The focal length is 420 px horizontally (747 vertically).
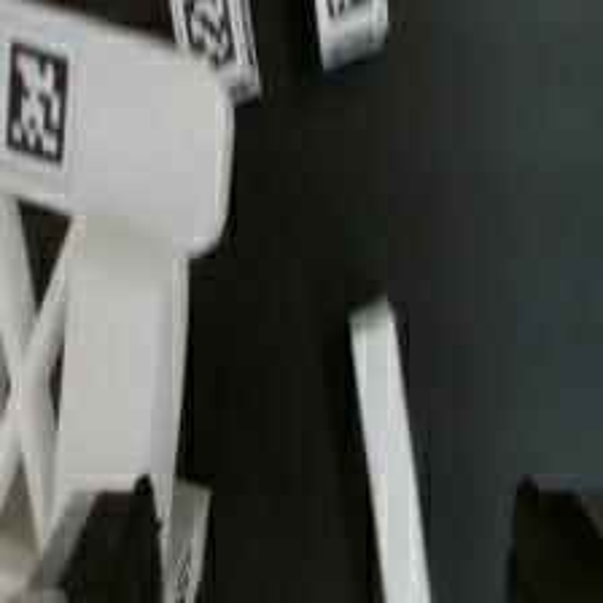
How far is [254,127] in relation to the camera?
225 mm

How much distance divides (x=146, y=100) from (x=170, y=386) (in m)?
0.055

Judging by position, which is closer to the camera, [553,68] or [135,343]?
[135,343]

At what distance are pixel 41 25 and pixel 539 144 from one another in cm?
22.1

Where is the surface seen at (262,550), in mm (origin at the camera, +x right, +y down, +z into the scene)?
(-25, 82, 244)

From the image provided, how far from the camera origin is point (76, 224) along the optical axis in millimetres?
142

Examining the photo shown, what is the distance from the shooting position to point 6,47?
0.140m

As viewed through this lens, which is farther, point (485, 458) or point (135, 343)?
point (485, 458)

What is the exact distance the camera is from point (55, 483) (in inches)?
5.48

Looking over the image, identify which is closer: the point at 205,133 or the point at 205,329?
the point at 205,133

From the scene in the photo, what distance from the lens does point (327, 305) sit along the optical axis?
23.1 centimetres

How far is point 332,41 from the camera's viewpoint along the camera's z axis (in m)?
0.192

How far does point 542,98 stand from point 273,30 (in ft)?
0.454

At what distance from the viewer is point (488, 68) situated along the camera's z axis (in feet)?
0.711

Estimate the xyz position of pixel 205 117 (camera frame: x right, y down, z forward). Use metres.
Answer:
(-0.032, -0.033, 0.138)

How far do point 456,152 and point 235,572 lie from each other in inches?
7.03

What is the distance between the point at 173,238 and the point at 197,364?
10.3 cm

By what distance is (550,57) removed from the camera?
0.215 m

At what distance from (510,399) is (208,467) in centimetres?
16.7

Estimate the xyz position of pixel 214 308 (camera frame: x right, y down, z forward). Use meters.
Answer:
(-0.051, 0.004, 0.234)

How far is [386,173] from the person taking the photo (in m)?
0.223
